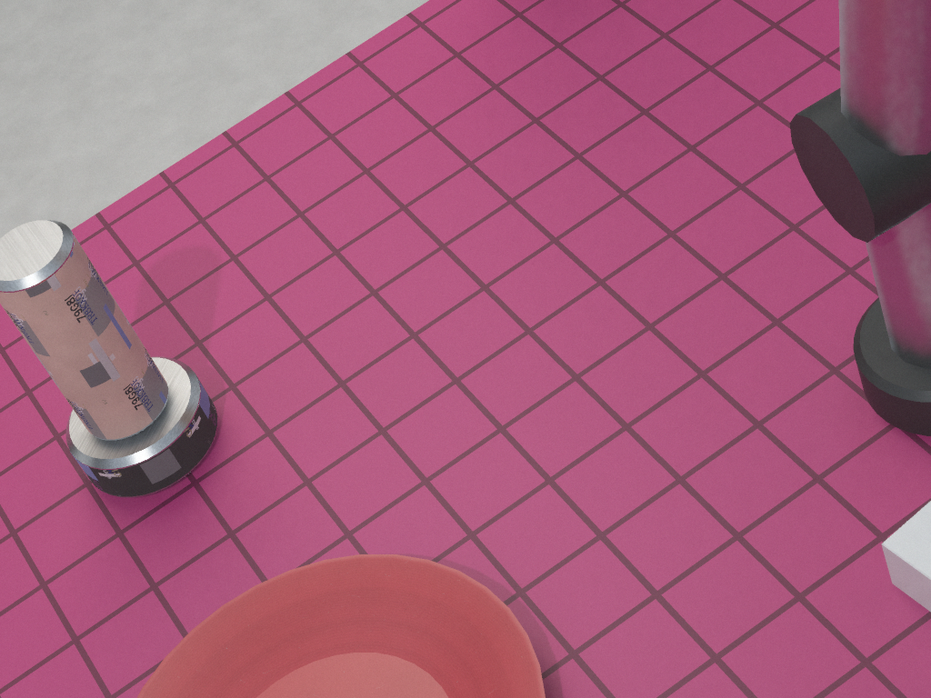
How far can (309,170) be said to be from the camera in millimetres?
1338

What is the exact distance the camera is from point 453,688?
101.3 cm

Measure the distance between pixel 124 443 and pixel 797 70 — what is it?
1.536 feet

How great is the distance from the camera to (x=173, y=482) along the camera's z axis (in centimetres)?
117.3

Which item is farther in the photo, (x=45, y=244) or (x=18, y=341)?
(x=18, y=341)

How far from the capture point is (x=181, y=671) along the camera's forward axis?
1058 millimetres

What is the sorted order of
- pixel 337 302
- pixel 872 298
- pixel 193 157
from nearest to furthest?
pixel 872 298
pixel 337 302
pixel 193 157

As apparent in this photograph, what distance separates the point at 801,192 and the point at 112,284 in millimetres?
451

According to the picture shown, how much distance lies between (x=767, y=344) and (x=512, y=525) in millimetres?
172

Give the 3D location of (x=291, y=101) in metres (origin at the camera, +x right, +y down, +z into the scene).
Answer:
(-0.120, -0.170, 1.396)

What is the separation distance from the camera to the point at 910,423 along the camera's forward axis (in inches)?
40.40

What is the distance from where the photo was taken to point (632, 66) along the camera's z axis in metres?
1.305

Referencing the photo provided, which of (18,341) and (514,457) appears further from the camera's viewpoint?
(18,341)

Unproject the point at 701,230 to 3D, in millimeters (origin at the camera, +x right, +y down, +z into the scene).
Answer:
(138, -69, 1185)

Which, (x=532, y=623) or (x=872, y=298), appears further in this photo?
(x=872, y=298)

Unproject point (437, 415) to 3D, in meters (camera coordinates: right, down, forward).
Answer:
(-0.016, 0.038, 1.151)

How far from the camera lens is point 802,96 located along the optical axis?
1.235 m

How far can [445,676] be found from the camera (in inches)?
40.11

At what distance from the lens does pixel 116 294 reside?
131.4 cm

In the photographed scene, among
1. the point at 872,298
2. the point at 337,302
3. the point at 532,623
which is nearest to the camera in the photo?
the point at 532,623

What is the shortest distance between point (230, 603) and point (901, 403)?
1.192 feet

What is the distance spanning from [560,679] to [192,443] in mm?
285

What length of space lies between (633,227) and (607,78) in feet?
0.471
